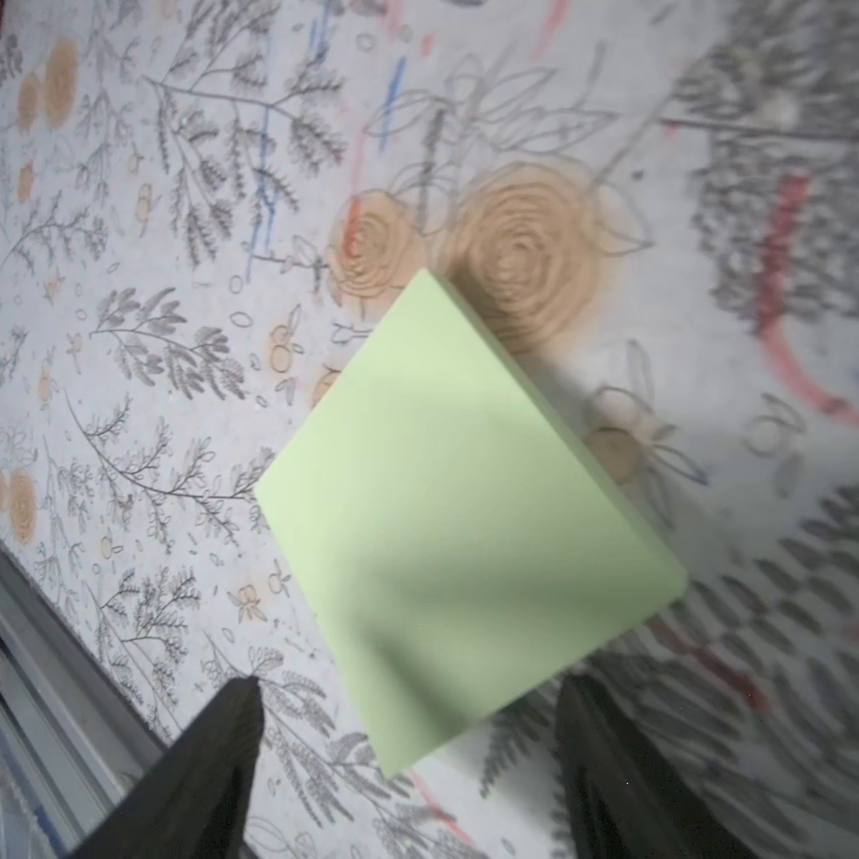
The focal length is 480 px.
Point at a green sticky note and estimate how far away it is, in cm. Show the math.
Pixel: (464, 513)
Edges: (332, 384), (543, 683)
Size in the image = sqrt((543 - 332)^2 + (683 - 384)^2) = 366 px
True size ≈ 7.4 cm
Depth = focal length * true size / size in the image = 480 * 7.4 / 366 = 9.7 cm
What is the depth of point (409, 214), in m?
0.120
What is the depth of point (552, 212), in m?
0.100
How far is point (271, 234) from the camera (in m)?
0.148
